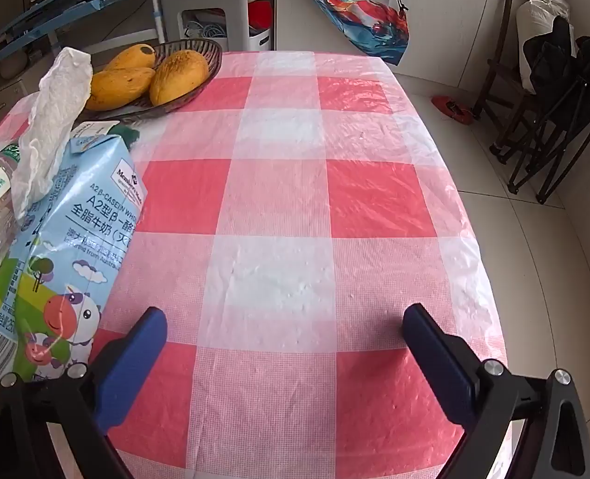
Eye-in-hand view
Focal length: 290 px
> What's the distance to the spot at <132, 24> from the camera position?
roughly 84 cm
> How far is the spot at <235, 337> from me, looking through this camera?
roughly 11 cm
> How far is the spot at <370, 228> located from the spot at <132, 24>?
roughly 140 cm
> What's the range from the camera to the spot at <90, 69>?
roughly 9 cm
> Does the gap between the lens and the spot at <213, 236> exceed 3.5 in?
yes
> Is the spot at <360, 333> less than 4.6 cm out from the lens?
no
